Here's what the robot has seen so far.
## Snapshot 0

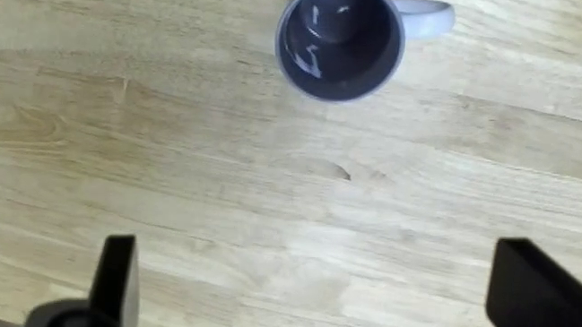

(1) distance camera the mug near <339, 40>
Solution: about 56.5 cm
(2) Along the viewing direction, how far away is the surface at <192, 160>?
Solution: about 63.0 cm
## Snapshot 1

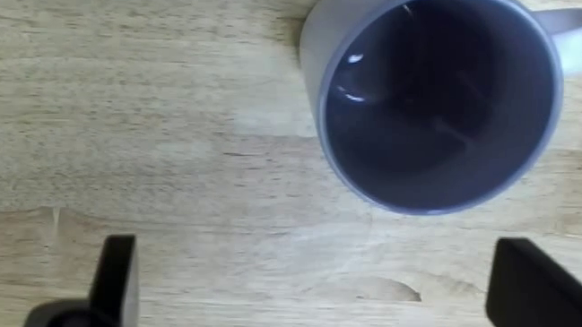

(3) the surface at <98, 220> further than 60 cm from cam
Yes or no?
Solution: no
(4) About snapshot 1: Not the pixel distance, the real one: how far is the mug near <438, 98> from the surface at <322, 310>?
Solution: about 15.9 cm
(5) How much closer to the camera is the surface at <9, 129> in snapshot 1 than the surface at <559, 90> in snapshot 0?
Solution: 23.5 cm
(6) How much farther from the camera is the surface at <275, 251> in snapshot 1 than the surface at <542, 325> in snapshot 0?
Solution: 25.3 cm
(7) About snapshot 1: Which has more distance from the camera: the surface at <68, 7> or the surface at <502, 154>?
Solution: the surface at <68, 7>
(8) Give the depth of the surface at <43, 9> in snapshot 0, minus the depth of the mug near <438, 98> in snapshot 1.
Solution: 24.4 cm
